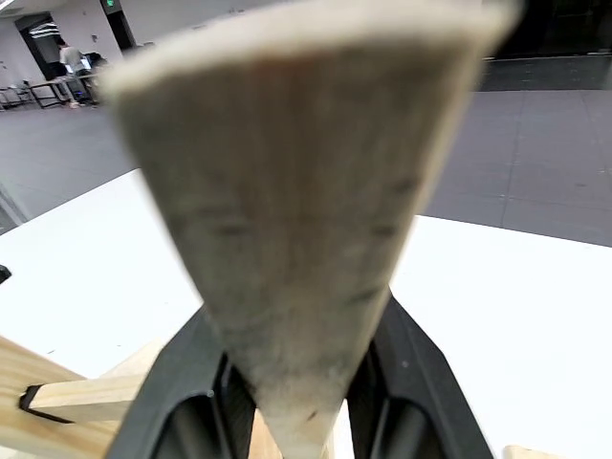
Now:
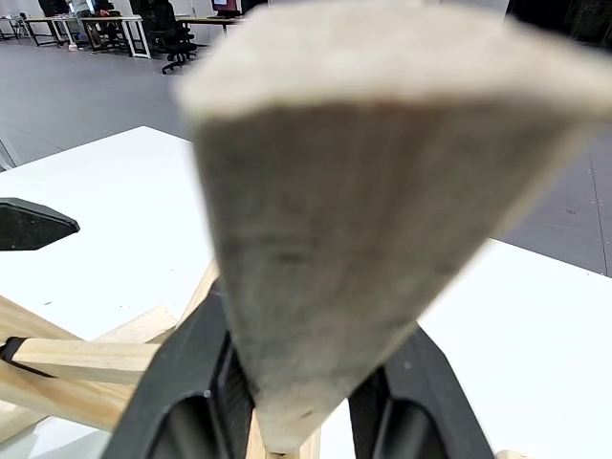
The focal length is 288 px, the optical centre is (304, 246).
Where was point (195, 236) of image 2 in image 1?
hidden
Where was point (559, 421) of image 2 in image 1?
[568, 407]
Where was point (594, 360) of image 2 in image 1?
[601, 337]
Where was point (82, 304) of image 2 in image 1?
[82, 347]
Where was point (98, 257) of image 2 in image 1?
[97, 299]
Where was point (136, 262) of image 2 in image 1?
[131, 299]
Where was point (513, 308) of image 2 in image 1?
[508, 293]
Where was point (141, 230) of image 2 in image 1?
[136, 268]
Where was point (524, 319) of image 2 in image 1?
[521, 304]
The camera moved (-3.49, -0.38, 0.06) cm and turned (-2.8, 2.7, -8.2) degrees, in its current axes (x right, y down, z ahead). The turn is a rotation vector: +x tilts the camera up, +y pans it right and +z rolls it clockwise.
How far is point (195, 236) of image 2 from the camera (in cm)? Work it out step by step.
Match in image 1: hidden, so can't triangulate
Estimated depth ~ 40.4 cm
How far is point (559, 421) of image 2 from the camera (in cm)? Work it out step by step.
Match in image 1: (568, 407)
Lens distortion: small
Corrected for the turn = (568, 407) rotated by (2.8, -2.7, 8.2) degrees = (515, 416)
Disparity in x = 515 - 559 = -44 px
Pixels from centre = 515 - 304 = 211 px
Depth = (focal length * move right - pixels from centre * move ahead) / disparity = (288 * (-3.49) - 211 * 0.06) / (-44) = (-1005.12 - 12.66) / (-44) = -1017.78 / (-44) = 23.1 cm
